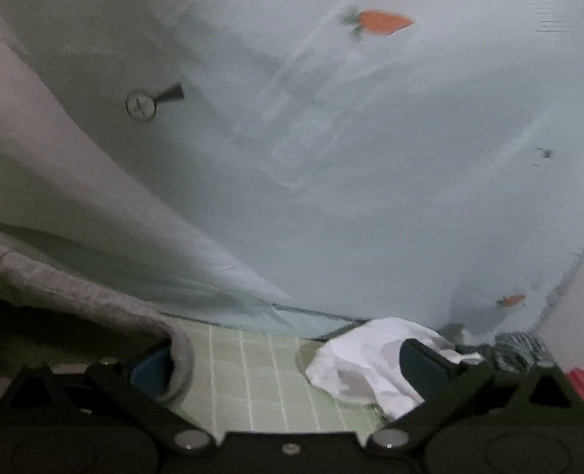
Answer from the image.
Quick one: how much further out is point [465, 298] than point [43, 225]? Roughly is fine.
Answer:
~19 cm
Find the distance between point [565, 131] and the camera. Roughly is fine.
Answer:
~36 cm
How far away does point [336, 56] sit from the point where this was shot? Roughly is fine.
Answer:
~28 cm
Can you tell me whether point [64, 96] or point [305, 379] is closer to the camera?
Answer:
point [64, 96]
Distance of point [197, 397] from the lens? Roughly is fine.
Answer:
~29 cm
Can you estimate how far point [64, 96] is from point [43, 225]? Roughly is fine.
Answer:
~15 cm
